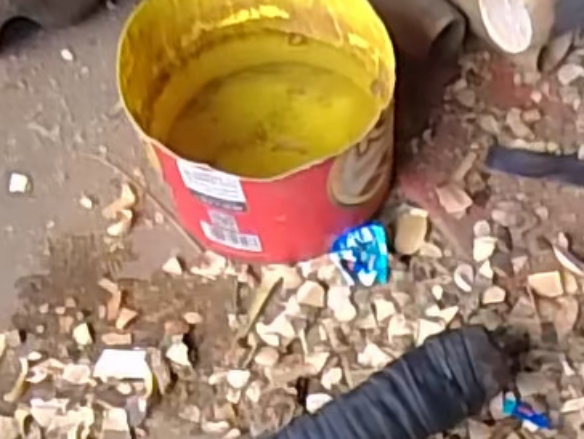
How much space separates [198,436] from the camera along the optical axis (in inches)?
19.16

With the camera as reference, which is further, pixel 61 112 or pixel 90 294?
pixel 61 112

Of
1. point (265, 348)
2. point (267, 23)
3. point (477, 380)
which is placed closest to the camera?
point (477, 380)

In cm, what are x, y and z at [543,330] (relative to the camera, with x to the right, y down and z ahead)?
(14.3, 6.3, 50.1)

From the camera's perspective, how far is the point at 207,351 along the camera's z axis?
1.690 ft

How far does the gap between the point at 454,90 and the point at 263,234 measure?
0.574 feet

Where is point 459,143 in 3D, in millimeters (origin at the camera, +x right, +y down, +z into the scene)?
(106, -48, 573)

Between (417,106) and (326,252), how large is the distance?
4.77 inches

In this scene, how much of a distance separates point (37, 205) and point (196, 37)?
0.471 ft

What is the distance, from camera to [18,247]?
560 mm

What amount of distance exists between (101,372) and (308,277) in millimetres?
129

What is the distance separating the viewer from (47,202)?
58.1 centimetres

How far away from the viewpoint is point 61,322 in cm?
53.1

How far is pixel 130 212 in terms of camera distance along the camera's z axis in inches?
22.39

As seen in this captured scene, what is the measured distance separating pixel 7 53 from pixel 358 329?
12.55 inches

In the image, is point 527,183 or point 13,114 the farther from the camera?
point 13,114

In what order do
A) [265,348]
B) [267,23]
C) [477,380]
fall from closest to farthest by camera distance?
[477,380]
[265,348]
[267,23]

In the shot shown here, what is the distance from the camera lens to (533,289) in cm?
51.3

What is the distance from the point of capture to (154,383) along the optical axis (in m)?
0.501

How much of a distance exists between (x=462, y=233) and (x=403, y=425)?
13.9cm

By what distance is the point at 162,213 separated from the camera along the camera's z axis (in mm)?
571

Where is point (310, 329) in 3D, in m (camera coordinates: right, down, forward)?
(0.011, 0.063, 0.515)

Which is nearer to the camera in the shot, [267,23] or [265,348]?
[265,348]
